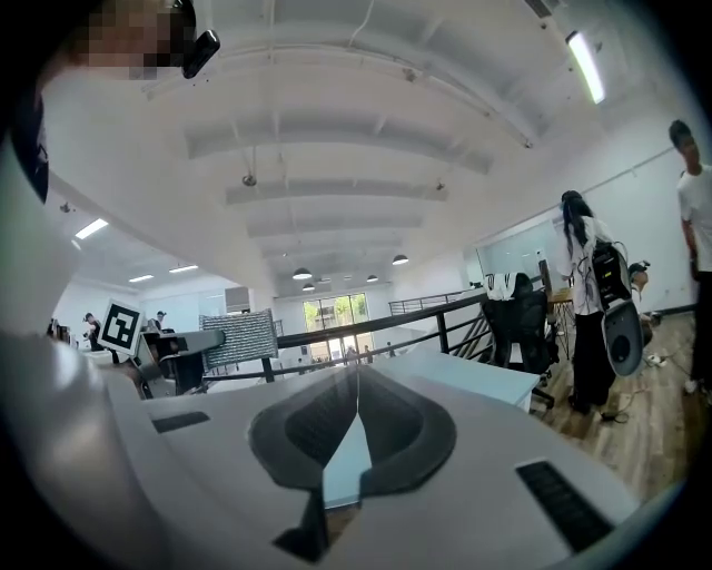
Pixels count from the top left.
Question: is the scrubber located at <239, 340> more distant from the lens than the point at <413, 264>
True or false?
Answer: false

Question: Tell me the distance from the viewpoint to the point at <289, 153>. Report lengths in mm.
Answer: 2252 mm

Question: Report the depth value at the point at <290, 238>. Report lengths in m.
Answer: 4.883 m

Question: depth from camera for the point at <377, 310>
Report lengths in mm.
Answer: 7640 mm

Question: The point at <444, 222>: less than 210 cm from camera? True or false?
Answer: false

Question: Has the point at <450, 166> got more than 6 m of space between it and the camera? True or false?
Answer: false

